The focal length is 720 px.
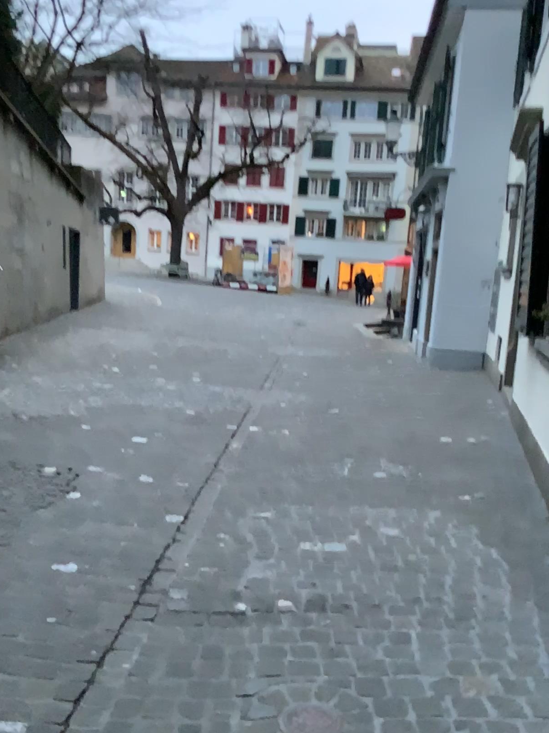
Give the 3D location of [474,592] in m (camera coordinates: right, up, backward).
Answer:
(0.79, -0.90, -2.85)

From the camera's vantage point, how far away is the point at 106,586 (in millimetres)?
2861

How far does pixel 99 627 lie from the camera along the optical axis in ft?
8.35

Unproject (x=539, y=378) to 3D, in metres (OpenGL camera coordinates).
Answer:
(1.73, -0.08, -4.70)

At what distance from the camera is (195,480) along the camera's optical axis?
4247mm

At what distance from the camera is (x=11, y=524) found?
11.2ft

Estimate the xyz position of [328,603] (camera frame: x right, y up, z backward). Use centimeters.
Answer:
(21, -91, -277)

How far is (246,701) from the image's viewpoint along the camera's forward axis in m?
2.12

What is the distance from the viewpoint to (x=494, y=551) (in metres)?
3.27

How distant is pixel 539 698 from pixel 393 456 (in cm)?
263

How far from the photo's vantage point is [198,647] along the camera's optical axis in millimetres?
2433

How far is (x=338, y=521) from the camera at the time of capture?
366 cm

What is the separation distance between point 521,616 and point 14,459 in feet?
10.1

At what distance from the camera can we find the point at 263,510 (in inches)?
149
